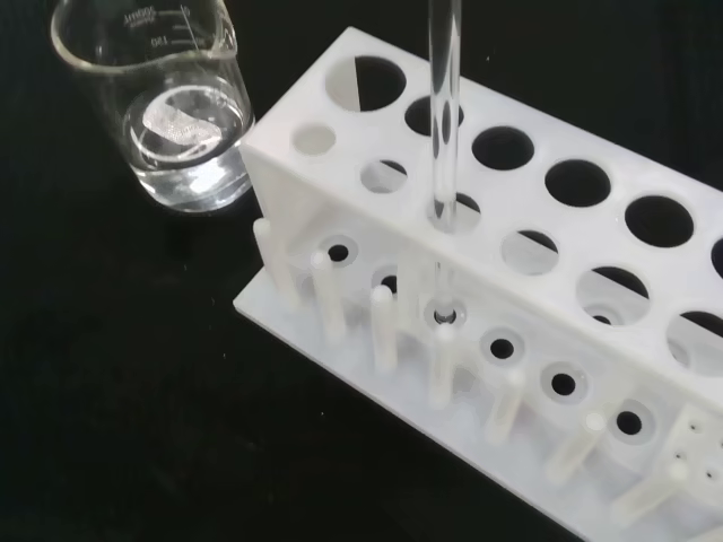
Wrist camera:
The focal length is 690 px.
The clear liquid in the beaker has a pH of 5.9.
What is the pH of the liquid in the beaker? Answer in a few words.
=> pH 5.9
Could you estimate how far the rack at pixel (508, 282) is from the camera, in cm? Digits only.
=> 21.5
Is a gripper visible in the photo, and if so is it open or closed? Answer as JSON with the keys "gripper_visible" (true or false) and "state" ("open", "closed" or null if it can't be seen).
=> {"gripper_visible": false, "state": null}
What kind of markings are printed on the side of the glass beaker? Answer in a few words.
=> Volume graduation lines and numbers
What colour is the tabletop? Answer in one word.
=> Black
